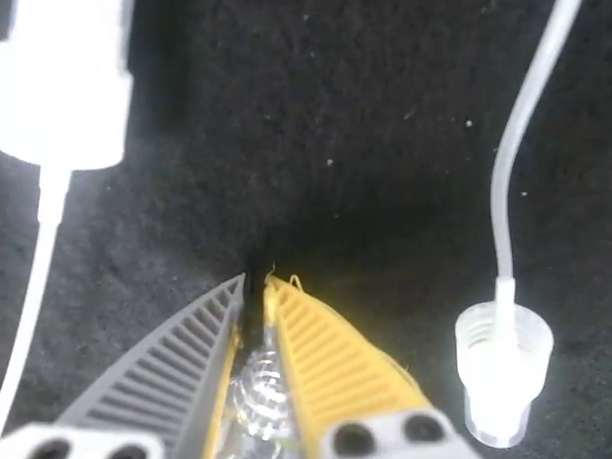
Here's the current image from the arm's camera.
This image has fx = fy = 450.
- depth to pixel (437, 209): 0.12 m.
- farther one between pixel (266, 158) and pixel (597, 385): Pixel (597, 385).
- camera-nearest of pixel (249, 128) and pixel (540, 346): Pixel (249, 128).
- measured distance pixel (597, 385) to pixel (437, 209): 0.09 m.
